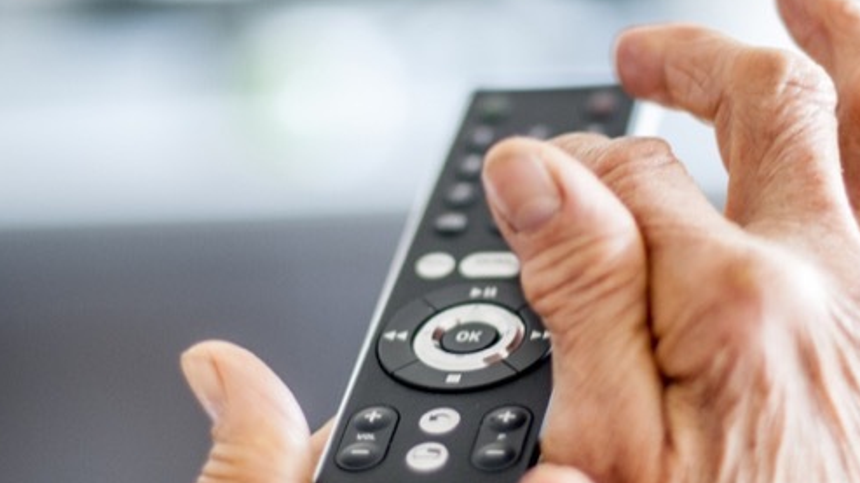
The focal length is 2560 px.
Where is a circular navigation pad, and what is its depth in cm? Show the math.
Location: (463, 337)
Endpoints: (375, 351), (543, 330)
Apparent span = √((543 - 375)² + (351 - 330)²) = 169 px
Real span ≈ 3.8 cm
Depth = focal length · real span / apparent span = 2560 · 3.8 / 169 = 57.6 cm
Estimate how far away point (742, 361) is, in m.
0.518
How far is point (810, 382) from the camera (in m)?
0.528
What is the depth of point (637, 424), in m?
0.523
